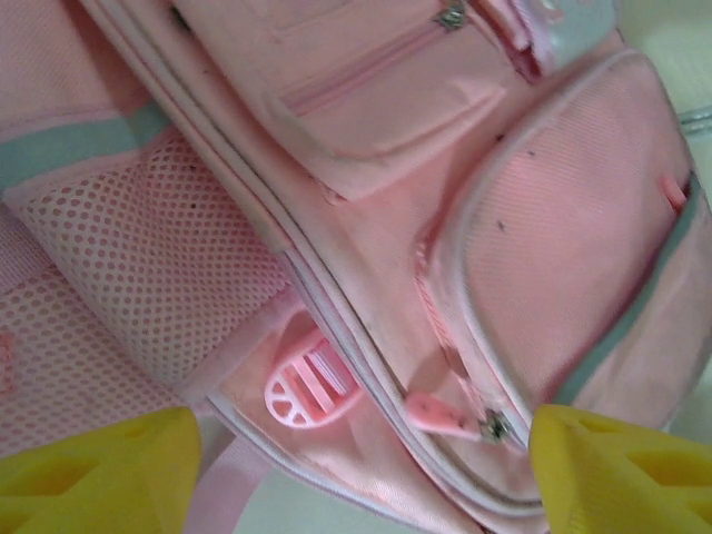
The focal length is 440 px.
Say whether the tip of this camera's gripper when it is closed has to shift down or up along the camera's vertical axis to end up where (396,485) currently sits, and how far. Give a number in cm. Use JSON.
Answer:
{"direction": "down", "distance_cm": 5.5}

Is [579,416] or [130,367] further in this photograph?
[130,367]

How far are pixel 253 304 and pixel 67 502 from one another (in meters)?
0.106

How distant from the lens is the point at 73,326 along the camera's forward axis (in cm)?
14.5

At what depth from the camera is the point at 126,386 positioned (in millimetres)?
151

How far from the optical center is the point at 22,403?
13.7 cm

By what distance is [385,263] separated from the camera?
0.156 meters

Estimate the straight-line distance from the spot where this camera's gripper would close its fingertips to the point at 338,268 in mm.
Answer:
65

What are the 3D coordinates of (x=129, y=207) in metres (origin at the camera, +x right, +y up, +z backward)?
(-0.072, 0.019, -0.138)

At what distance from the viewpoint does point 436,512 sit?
18.4 cm

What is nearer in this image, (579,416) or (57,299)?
(579,416)

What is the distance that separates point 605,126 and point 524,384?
131 millimetres

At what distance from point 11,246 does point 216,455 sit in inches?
4.55

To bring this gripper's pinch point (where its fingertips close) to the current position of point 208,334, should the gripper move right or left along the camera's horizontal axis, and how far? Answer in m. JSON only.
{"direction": "left", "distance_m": 0.052}

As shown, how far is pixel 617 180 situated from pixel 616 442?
0.173m

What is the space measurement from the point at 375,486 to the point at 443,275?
9.3 centimetres

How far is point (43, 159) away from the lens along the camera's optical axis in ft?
0.390

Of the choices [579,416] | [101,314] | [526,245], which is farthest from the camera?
[526,245]

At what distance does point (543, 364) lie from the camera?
0.168 m

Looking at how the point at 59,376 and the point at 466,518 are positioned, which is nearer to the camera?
the point at 59,376

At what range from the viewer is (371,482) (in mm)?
176

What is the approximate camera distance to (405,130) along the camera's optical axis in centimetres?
15.2

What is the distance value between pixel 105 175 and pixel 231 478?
142mm

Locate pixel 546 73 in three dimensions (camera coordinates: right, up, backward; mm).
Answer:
(91, 92, -207)

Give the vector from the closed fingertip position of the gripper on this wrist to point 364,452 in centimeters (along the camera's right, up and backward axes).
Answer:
(0.2, -4.0, -8.2)

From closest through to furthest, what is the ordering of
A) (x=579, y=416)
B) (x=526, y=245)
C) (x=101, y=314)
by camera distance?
(x=579, y=416), (x=101, y=314), (x=526, y=245)

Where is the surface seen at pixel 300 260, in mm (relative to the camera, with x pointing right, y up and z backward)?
(-19, 2, -146)
